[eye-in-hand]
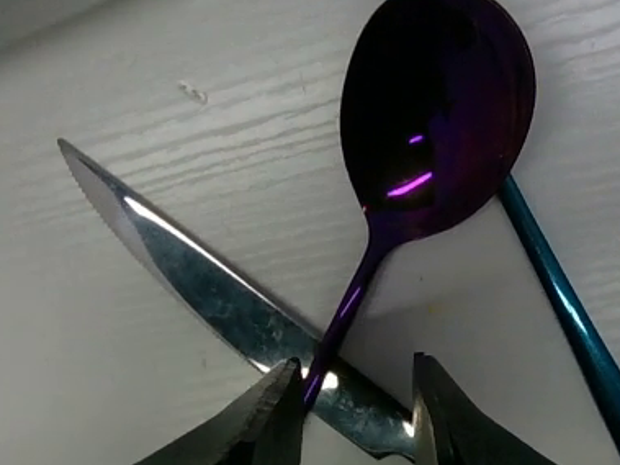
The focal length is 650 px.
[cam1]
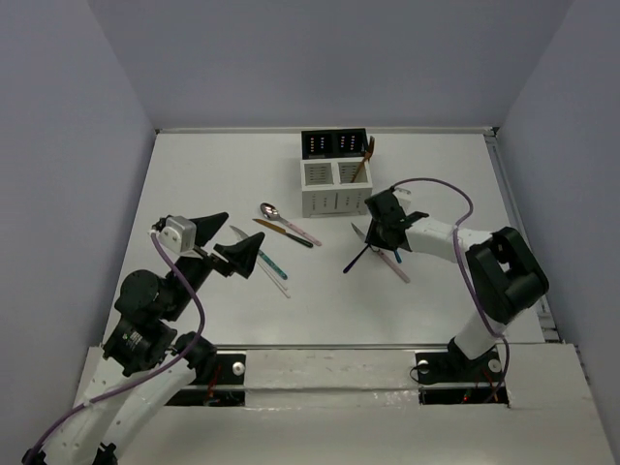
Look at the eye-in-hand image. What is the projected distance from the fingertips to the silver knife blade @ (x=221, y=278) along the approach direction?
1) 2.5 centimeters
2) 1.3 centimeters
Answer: 1)
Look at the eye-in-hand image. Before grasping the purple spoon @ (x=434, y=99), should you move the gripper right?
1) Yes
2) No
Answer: 1)
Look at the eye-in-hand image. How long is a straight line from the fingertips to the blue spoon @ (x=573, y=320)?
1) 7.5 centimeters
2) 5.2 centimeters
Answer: 2)
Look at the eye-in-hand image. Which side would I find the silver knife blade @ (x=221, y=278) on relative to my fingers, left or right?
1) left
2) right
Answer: 1)
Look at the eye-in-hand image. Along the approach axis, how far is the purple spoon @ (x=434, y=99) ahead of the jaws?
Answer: 2.7 centimeters
